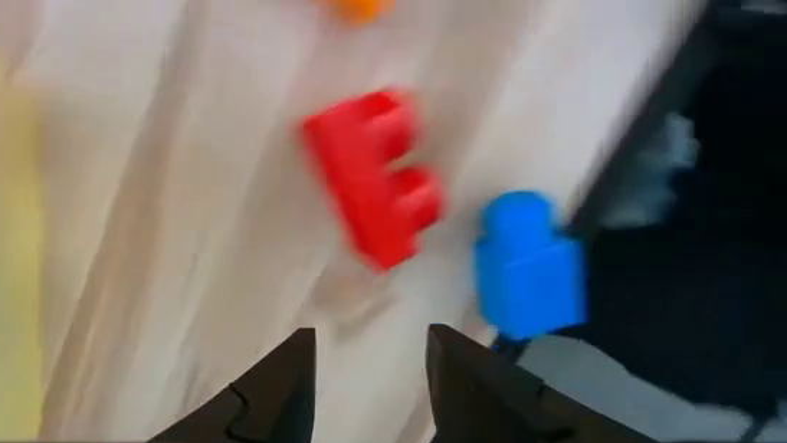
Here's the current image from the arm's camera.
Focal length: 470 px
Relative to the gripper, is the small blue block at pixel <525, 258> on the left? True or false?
false

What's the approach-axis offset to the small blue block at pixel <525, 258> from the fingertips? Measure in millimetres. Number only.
81

